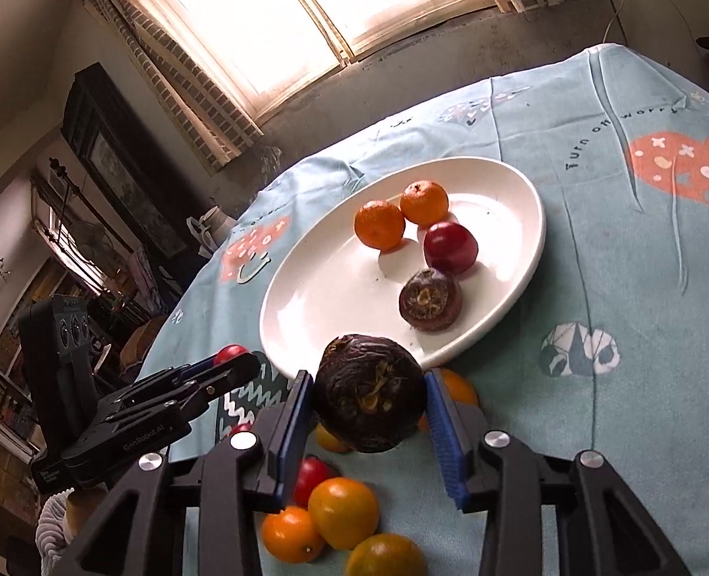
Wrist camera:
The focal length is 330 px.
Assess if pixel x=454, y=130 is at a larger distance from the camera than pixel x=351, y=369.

yep

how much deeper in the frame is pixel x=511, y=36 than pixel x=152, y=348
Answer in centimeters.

19.3

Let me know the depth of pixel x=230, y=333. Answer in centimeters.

38.5

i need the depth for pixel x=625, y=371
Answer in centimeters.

11.4

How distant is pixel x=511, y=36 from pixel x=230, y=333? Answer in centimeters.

109.3

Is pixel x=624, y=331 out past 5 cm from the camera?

yep

